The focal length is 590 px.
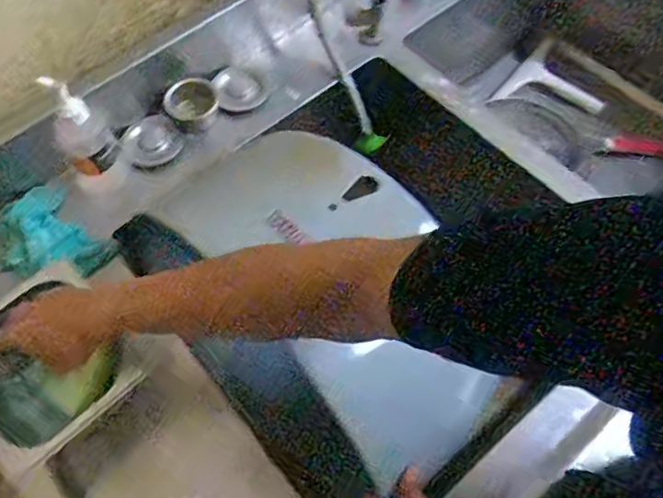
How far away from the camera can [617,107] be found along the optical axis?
116.4 centimetres

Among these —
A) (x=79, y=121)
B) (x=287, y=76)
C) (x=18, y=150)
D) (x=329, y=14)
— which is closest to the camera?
(x=79, y=121)

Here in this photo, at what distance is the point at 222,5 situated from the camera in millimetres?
843

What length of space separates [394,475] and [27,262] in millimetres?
498

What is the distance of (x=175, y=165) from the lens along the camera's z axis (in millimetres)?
840

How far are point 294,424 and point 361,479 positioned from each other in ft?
0.27

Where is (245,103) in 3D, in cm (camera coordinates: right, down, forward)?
(-13.0, -21.9, 86.4)

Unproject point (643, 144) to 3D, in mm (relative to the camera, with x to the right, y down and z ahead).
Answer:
(565, -192, 1133)

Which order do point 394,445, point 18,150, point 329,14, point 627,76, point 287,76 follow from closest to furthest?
1. point 394,445
2. point 18,150
3. point 329,14
4. point 287,76
5. point 627,76

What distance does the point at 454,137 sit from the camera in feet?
2.81

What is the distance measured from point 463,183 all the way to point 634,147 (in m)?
0.46

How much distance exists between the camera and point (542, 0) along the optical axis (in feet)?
3.57

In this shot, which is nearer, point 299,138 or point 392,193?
point 392,193

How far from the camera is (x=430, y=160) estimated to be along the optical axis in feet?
2.94

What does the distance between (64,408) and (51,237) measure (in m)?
0.24

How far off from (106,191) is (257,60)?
31.5cm

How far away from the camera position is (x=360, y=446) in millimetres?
588

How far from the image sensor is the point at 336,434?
590 millimetres

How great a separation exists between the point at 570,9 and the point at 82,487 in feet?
3.58

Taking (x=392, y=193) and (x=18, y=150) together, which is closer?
(x=392, y=193)

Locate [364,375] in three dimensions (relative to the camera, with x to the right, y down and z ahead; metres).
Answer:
(0.030, 0.119, 0.576)

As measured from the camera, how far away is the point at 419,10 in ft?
3.63

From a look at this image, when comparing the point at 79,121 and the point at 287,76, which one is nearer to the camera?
the point at 79,121
